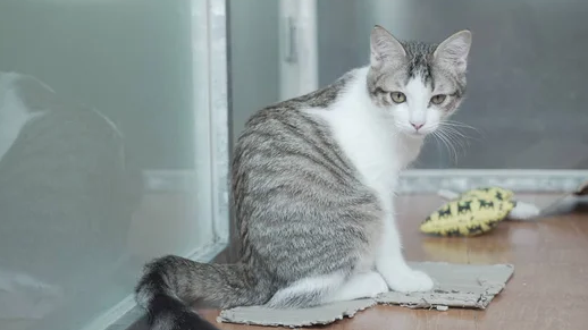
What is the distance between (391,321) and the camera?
5.68 ft

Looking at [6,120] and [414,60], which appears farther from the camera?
[414,60]

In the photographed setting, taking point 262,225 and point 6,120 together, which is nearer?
point 6,120

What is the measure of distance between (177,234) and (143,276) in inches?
18.5

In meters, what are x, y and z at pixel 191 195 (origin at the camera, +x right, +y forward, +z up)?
(-0.29, 2.20, -0.09)

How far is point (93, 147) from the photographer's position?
1516 millimetres

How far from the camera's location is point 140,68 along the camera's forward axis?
180cm

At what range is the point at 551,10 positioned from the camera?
11.7ft

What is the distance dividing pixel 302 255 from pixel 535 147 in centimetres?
221

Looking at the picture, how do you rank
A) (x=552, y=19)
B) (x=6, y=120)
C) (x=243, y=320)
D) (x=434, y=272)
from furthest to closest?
(x=552, y=19) > (x=434, y=272) > (x=243, y=320) > (x=6, y=120)

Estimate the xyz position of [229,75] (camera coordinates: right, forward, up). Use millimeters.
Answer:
(-193, 2318, 270)

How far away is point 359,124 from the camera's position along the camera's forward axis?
1942mm

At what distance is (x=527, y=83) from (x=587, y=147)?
42cm

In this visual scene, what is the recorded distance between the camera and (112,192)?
1627mm

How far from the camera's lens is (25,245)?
4.05 feet

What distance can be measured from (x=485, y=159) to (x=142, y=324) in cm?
241

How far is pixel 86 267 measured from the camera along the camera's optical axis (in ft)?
4.94

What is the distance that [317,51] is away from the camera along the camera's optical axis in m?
3.74

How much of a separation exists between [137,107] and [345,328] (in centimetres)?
69

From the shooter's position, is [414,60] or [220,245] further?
[220,245]

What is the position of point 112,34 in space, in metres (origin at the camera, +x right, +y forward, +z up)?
(-0.38, 1.63, 0.28)

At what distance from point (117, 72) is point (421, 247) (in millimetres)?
1264

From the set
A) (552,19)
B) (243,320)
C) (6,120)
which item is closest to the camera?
(6,120)
